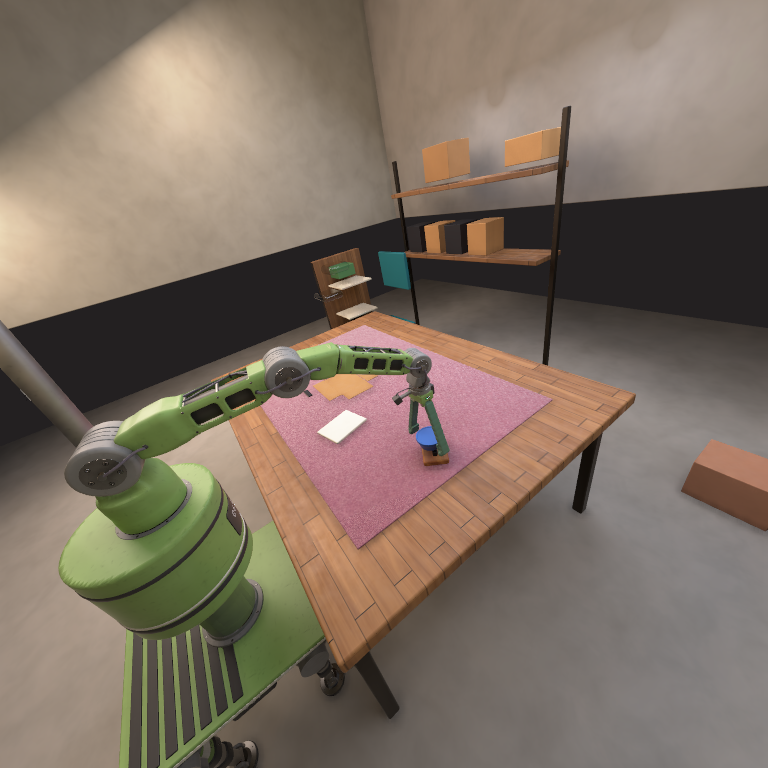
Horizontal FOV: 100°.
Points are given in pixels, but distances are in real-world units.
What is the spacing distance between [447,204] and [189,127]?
6.331 ft

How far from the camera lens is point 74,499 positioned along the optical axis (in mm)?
2516

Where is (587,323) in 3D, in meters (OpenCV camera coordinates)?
(2.124, -0.632, 3.315)

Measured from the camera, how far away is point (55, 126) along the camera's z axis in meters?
1.836

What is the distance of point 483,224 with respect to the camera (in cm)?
204.4

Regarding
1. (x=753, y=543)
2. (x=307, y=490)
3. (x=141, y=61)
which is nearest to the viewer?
(x=307, y=490)

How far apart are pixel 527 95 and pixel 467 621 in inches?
109.09

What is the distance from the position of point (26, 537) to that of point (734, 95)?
15.270 ft

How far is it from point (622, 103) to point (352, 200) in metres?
2.039

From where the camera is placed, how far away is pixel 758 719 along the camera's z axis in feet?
3.237

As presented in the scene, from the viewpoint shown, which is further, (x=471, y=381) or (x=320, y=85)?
(x=320, y=85)

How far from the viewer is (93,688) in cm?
140.1

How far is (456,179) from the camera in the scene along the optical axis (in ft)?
8.125

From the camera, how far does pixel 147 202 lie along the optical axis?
2.164m

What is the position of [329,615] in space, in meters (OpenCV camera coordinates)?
(-0.135, 0.575, 0.788)

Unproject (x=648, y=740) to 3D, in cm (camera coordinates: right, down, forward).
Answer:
(82.7, 111.5, 99.3)

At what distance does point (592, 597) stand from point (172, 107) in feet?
11.800

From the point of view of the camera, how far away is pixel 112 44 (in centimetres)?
185.0

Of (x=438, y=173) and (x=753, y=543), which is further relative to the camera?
(x=438, y=173)

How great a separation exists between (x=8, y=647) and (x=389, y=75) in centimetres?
440.9

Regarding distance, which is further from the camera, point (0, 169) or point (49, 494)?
point (49, 494)

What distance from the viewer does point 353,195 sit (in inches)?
115.17

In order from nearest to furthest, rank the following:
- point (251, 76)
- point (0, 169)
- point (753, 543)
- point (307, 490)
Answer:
point (307, 490), point (753, 543), point (0, 169), point (251, 76)
